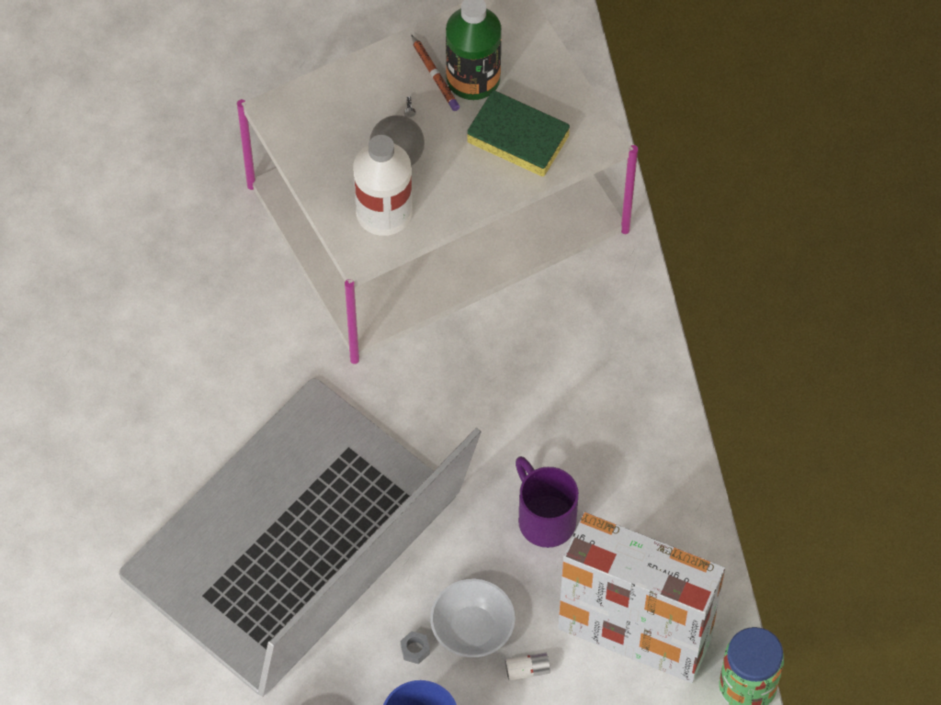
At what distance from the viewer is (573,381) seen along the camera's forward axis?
148.98 inches

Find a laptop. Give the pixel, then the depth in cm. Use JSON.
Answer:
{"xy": [291, 533], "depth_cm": 367.5}

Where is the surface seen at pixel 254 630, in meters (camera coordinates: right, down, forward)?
(-0.259, 0.332, 3.616)

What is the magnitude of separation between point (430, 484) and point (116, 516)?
451 mm

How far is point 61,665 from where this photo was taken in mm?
3609

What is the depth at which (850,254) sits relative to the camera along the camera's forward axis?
15.739 ft

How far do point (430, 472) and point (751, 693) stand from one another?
49.0 cm

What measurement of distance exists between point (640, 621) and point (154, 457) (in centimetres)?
65.6

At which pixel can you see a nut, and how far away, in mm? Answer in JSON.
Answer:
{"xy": [414, 655], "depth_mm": 3597}

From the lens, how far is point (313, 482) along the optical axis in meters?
3.705

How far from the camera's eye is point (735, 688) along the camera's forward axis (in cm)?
352.8

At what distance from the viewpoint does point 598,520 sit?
345.7cm

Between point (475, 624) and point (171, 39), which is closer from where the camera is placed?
point (475, 624)

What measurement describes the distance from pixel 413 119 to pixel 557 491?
490 millimetres

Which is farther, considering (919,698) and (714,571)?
(919,698)

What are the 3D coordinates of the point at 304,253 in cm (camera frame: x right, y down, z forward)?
(-21.1, -12.6, 384.8)

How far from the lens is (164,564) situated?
365.6 centimetres

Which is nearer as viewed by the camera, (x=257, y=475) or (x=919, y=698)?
(x=257, y=475)

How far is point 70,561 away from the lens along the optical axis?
367.1cm
